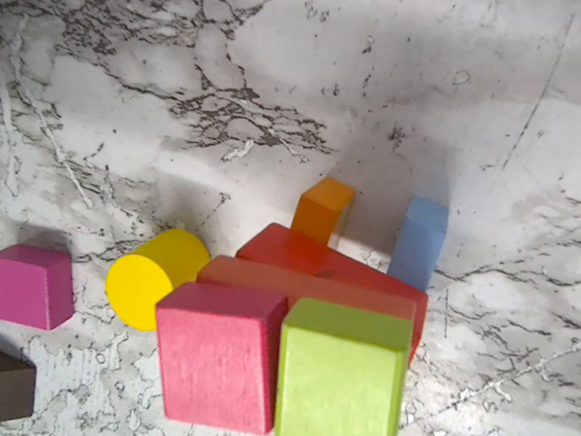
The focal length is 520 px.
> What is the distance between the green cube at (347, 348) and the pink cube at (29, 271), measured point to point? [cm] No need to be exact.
Roughly 18 cm in a straight line.
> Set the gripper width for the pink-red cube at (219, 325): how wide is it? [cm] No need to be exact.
3 cm or so.
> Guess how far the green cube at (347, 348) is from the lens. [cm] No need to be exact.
About 12 cm.
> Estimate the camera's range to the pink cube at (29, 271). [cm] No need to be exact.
That's 23 cm.
